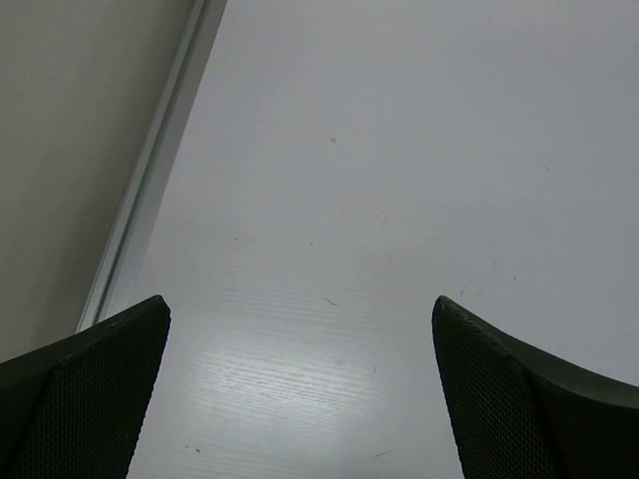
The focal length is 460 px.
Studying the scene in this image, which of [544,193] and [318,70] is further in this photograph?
[318,70]

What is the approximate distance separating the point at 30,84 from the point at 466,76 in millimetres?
411

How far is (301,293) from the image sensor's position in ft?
1.288

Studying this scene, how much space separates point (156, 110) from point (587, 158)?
1.476 feet

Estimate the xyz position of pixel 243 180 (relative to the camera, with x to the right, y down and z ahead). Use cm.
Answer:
(-7.4, -5.6, 43.9)

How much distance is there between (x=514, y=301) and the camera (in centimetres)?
38.9

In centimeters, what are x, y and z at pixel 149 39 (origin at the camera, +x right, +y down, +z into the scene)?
(-19.2, -22.5, 51.3)

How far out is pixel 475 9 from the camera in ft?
1.761

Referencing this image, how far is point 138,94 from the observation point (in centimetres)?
50.3

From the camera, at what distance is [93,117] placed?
432 millimetres

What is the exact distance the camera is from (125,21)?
1.522ft

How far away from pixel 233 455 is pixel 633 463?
0.333 metres

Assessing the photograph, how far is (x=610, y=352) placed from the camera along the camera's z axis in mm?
371

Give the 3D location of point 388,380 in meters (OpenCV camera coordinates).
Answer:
(0.056, 0.114, 0.362)

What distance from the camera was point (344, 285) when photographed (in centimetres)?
39.6

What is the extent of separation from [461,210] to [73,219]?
0.365 m

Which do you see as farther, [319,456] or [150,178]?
[150,178]

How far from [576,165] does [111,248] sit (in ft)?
1.491

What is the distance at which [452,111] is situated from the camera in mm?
474

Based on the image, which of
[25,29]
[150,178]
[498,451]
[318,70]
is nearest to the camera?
[498,451]

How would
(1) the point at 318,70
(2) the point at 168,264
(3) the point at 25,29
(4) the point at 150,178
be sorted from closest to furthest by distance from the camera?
(3) the point at 25,29
(2) the point at 168,264
(4) the point at 150,178
(1) the point at 318,70

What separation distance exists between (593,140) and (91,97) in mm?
492
